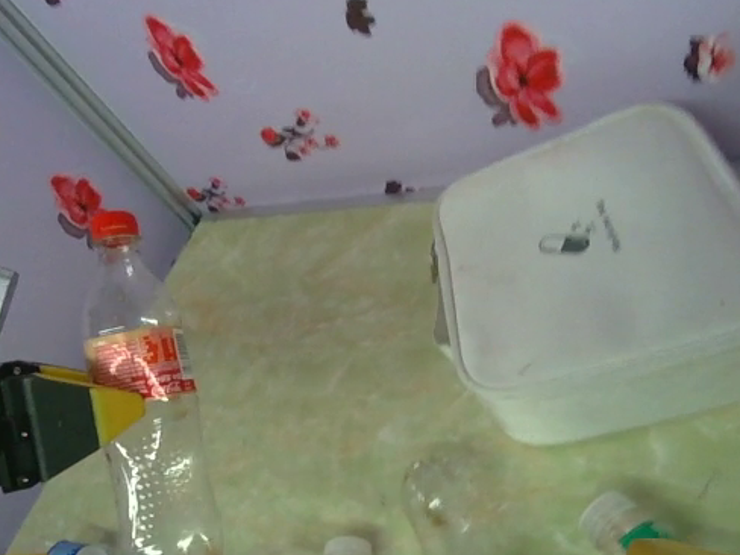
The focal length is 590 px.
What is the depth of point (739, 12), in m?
0.46
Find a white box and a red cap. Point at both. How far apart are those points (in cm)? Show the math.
White box: at (620, 294), depth ≈ 42.2 cm
Red cap: at (108, 223), depth ≈ 38.9 cm
Gap across the image ≈ 35.9 cm
Depth gap = 42.2 - 38.9 = 3.3 cm
Total distance = √(gap across the image² + depth gap²) = √(35.9² + 3.3²) = 36.1 cm
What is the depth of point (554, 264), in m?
0.47
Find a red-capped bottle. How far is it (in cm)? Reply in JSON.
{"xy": [169, 525], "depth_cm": 37.2}
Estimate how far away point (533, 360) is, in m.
0.43
